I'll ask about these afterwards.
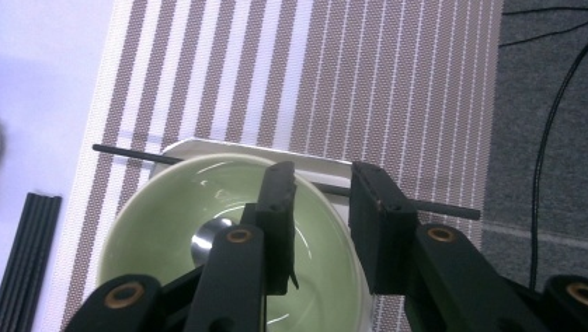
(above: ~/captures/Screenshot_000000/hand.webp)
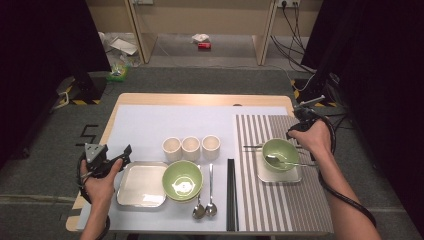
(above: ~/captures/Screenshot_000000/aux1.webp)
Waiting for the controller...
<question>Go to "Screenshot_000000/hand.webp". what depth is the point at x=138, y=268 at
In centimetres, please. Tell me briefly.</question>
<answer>The depth of the point at x=138, y=268 is 16.0 cm.</answer>
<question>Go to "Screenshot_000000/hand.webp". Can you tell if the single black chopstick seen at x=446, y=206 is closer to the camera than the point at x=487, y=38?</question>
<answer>yes</answer>
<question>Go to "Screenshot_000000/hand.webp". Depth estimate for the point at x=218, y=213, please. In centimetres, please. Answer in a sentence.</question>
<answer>From where the picture was taken, the point at x=218, y=213 is about 19.2 cm away.</answer>
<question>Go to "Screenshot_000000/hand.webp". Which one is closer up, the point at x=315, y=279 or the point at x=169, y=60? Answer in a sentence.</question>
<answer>In the comparison between the point at x=315, y=279 and the point at x=169, y=60, the closer to the camera is the point at x=315, y=279.</answer>
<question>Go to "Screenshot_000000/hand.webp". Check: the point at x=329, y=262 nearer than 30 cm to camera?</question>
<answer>yes</answer>
